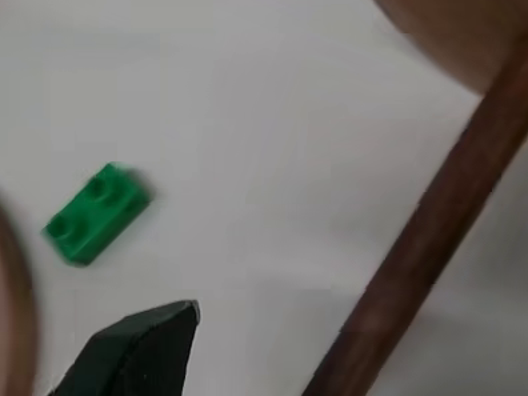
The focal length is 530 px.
Query: width of the small green brick (m)?
Result: Roughly 0.018 metres.
Query: Measure the small green brick for me, longest side. Give it in m.
Result: 0.034 metres.
Query: What's the straight distance from the small green brick at <110, 202> over to the wooden pole at <510, 111> (m)?
Result: I get 0.124 metres.
